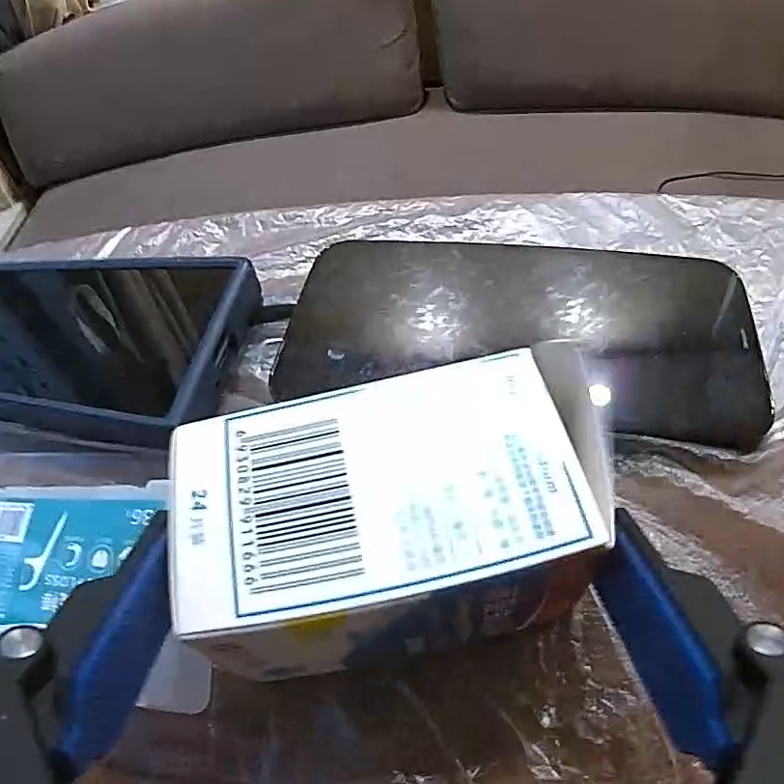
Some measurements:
(1) how wide the barcode at (297, 537) is?
Solution: Just about 21 millimetres.
